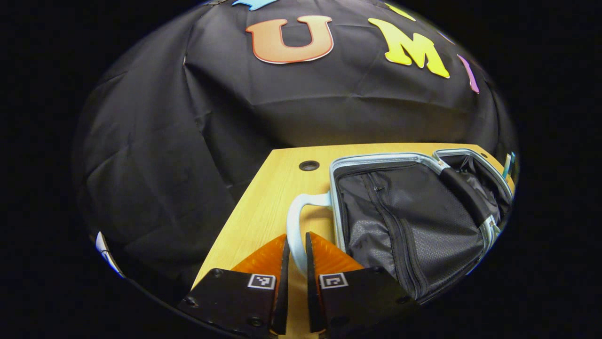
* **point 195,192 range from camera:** 42.5 cm.
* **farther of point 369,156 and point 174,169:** Point 174,169.
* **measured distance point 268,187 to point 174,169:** 35.3 cm.
